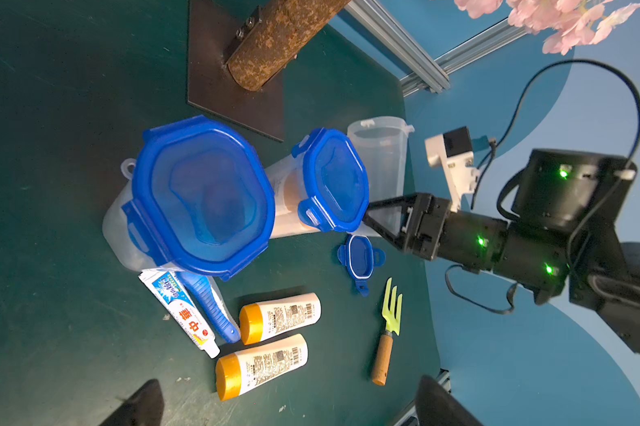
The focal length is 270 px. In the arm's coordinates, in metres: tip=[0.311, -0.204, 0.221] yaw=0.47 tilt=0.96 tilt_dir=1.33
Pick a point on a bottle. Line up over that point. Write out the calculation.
Bottle: at (280, 314)
Where the gripper would land: (130, 325)
Offset right in the picture ≈ 0.156 m
Offset up in the picture ≈ 0.000 m
Picture right, in the arm's axes = (cos(yaw), sin(yaw)) = (cos(0.47), sin(0.47)) = (0.892, 0.453)
Picture up, in the arm's axes = (-sin(yaw), cos(yaw)) = (-0.453, 0.892)
Move = offset right × picture right + offset up × picture up = 0.156 × (0.892, 0.453) + 0.000 × (-0.453, 0.892) = (0.139, 0.071) m
New position = tip + move = (0.311, -0.204) + (0.139, 0.071) = (0.450, -0.133) m
Distance to move = √(0.139² + 0.071²) = 0.156 m
Lined up before the move (within 0.02 m)? 0.156 ≥ 0.02, so no
